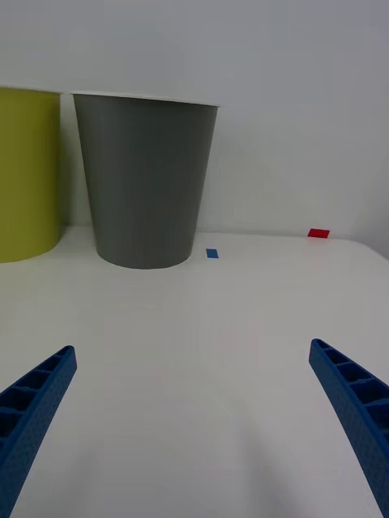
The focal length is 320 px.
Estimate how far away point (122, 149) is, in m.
0.38
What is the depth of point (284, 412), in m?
0.26
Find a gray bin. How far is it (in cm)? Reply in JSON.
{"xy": [146, 177], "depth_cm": 40.3}
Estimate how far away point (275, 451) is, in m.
0.23
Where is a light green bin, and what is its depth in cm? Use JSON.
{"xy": [29, 174], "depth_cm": 41.8}
